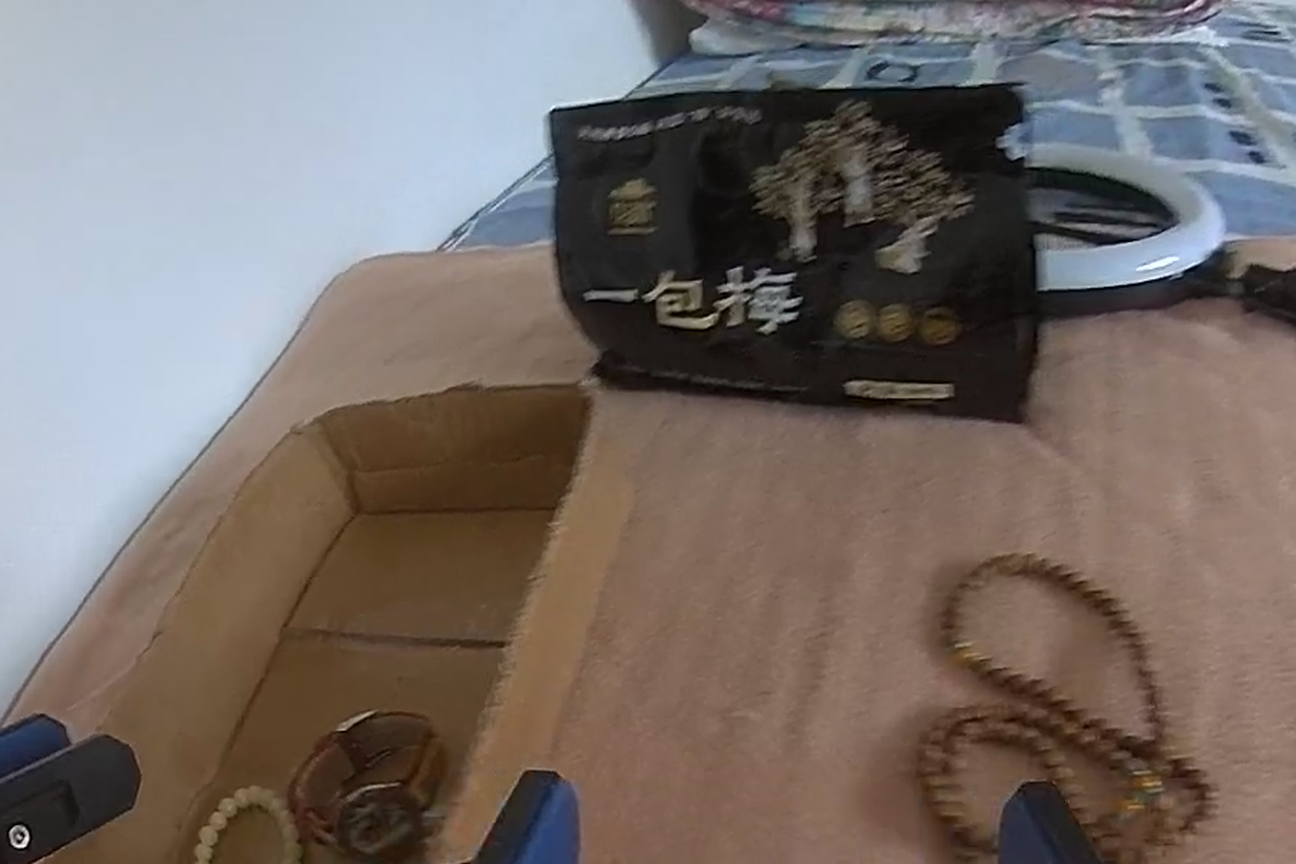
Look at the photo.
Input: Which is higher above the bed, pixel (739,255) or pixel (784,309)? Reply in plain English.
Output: Pixel (739,255) is higher.
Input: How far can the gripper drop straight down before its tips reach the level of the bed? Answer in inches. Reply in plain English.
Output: The tips are 5.2 inches up.
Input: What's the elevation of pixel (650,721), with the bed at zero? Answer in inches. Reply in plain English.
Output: It's 0.0 inches up.
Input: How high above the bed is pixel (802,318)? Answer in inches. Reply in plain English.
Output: Its height is 1.8 inches.
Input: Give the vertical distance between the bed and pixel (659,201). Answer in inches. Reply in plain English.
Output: It's 3.9 inches up.
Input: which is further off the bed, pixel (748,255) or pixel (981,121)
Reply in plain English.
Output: Pixel (981,121) is higher.
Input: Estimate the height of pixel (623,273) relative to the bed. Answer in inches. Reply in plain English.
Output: Its height is 2.6 inches.
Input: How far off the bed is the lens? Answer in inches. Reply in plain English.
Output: The camera is at 9.7 inches.
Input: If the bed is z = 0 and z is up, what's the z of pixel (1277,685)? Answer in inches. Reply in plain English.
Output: Its height is 0.0 inches.
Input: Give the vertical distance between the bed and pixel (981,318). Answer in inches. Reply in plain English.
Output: It's 2.1 inches up.
